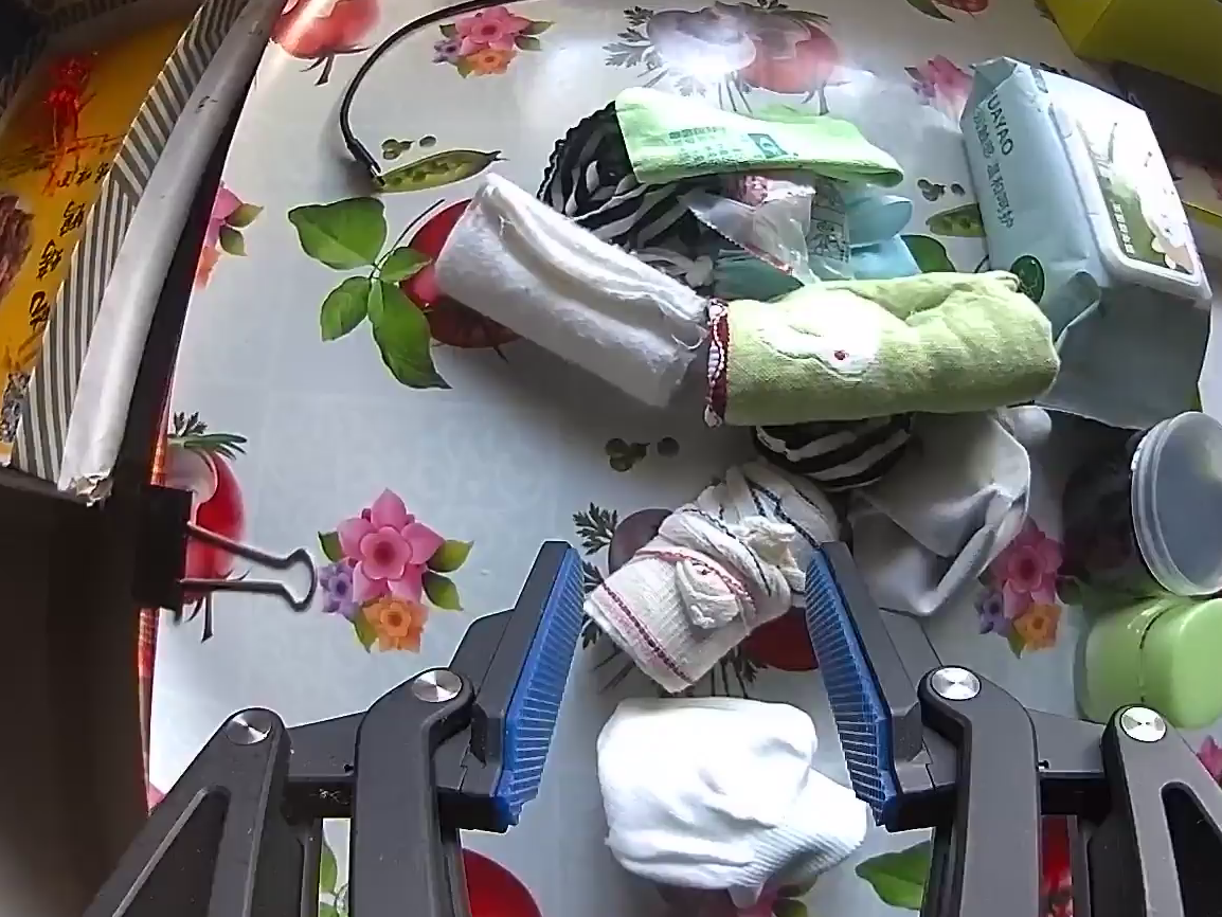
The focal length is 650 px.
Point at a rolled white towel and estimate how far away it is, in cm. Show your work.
Pixel: (567, 289)
Edges: (545, 349), (608, 244)
Size in the image = sqrt((608 - 545)**2 + (349 - 244)**2) = 122 px
True size ~ 4.2 cm
Distance from the camera = focal length * true size / size in the image = 650 * 4.2 / 122 = 22.4 cm
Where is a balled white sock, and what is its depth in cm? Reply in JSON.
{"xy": [725, 797], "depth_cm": 16.0}
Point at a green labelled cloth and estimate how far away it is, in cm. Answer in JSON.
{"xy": [747, 141], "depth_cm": 22.1}
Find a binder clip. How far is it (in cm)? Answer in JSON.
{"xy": [238, 575], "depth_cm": 19.8}
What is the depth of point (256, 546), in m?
0.203
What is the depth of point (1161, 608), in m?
0.189
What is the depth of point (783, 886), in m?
0.187
